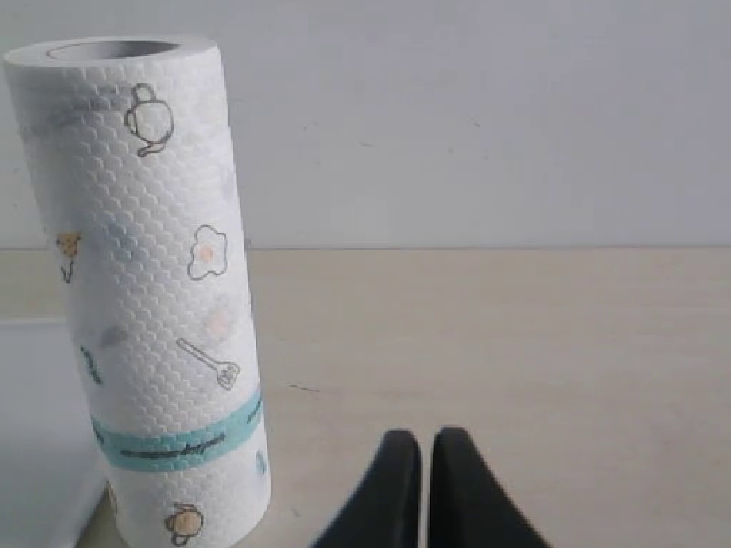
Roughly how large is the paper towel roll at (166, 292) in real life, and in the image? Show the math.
Physical size ≈ 25.4 cm
Endpoints: (106, 37), (227, 545)
Apparent size = √((227 − 106)² + (545 − 37)²) = 522 px
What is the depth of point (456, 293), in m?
0.63
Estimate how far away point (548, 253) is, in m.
0.70
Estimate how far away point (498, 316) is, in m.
0.59
